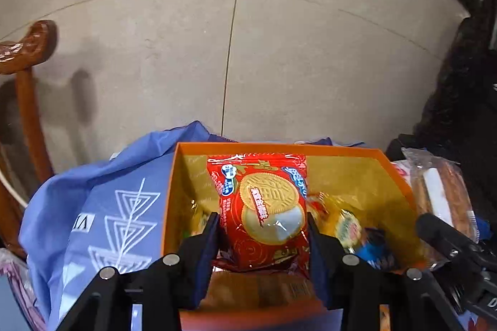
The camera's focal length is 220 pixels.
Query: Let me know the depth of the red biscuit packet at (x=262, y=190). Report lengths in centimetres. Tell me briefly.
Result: The red biscuit packet at (x=262, y=190) appears at a camera distance of 11.8 centimetres.
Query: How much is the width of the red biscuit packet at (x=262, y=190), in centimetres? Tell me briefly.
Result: Side to side, the width of the red biscuit packet at (x=262, y=190) is about 4.4 centimetres.
